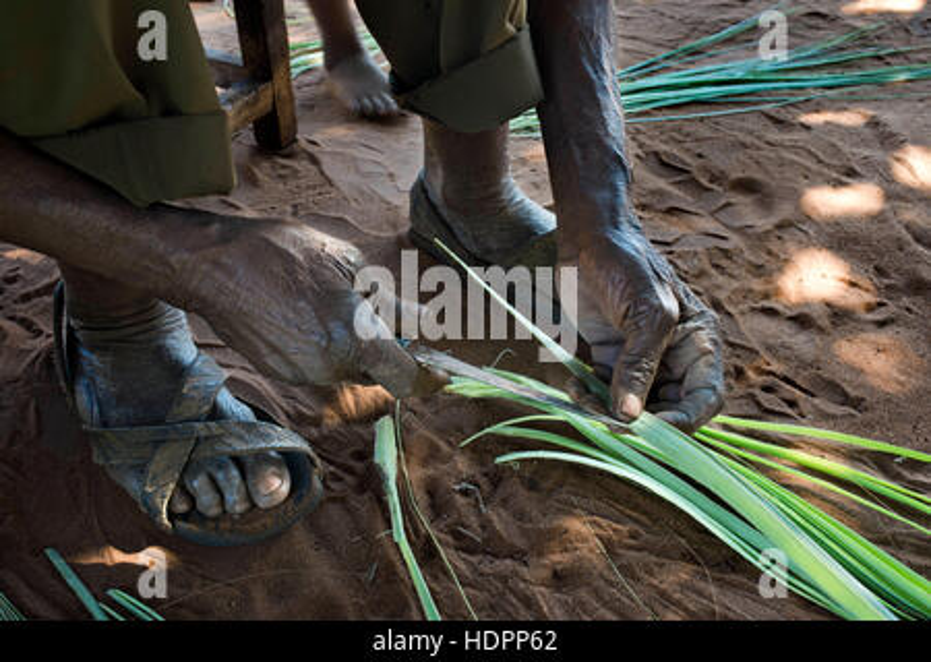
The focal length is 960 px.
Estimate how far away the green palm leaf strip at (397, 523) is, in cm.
64.6
